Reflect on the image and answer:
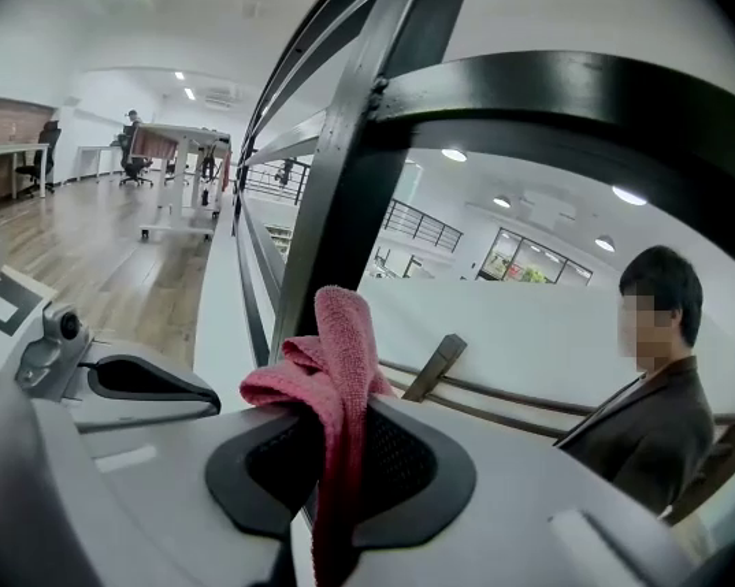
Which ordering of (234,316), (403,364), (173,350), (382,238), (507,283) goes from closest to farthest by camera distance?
(173,350) → (234,316) → (507,283) → (403,364) → (382,238)

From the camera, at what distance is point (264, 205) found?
3250 millimetres

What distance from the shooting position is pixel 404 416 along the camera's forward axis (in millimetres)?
82

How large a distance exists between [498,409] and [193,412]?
5.033ft

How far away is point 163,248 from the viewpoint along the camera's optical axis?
3.027ft

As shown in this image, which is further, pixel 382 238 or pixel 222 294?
pixel 382 238

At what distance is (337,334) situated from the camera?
0.101 meters

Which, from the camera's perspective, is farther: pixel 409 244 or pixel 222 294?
pixel 409 244

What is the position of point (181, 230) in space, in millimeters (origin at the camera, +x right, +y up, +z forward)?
(-1271, 446, 1063)

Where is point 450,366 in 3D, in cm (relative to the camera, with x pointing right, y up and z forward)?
(62.2, -53.1, 142.6)

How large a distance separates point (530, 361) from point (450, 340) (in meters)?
0.520

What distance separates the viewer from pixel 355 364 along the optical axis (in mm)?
98

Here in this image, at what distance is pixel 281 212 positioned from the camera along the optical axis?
3477 mm

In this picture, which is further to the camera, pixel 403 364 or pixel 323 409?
pixel 403 364

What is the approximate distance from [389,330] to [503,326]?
1.030m

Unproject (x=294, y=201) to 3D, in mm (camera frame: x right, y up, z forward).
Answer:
(-1466, 1900, 3864)

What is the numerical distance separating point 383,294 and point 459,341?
92.2 centimetres

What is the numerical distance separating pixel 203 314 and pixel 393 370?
1.646 m

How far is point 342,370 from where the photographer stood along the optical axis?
0.096 metres

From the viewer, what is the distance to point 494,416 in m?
1.103

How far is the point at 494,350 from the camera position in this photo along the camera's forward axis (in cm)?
120.3

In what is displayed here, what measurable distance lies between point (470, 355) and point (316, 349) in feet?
4.891

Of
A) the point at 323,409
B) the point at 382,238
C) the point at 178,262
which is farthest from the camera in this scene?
the point at 382,238
